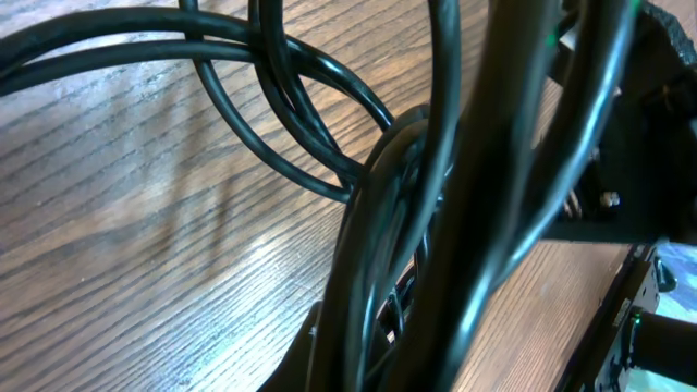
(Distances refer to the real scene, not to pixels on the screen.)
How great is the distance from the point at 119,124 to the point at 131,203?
0.101 feet

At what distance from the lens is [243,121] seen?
0.159 metres

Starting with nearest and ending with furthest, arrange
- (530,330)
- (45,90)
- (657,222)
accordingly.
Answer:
1. (45,90)
2. (657,222)
3. (530,330)

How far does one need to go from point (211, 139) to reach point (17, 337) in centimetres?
9.7

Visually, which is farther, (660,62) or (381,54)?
(381,54)

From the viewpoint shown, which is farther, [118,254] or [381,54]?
[381,54]

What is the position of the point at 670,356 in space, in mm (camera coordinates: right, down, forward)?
(322, 161, 353)

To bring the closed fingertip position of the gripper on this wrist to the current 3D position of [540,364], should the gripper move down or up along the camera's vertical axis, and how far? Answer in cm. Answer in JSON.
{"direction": "down", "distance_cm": 13.1}

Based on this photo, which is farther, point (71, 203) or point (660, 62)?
point (660, 62)

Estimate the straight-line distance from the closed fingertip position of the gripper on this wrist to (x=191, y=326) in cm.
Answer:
9.3

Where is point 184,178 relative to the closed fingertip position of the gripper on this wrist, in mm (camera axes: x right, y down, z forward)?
(-69, -42, 55)

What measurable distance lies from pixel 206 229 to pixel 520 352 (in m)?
0.302

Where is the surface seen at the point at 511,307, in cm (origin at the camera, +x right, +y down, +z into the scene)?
(14.1, 9.7, 30.7)

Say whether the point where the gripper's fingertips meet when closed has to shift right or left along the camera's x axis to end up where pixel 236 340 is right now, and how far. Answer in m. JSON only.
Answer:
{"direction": "left", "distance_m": 0.052}

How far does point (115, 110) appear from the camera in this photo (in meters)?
0.135

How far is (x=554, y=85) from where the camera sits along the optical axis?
327 millimetres

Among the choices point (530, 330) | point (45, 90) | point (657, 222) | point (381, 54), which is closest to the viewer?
point (45, 90)

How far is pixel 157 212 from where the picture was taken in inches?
5.69

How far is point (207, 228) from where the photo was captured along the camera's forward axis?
0.513ft

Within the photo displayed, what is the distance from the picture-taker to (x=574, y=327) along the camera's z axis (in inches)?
15.18

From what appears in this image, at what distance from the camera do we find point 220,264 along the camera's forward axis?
160 millimetres

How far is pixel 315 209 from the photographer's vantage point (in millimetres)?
188

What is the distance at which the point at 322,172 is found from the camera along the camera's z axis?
18.9cm

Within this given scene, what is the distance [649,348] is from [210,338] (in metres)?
0.440

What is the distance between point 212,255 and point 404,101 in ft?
0.472

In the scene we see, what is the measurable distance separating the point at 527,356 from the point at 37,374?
356 mm

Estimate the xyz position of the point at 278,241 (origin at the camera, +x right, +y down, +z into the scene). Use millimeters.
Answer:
(-35, 22, 176)
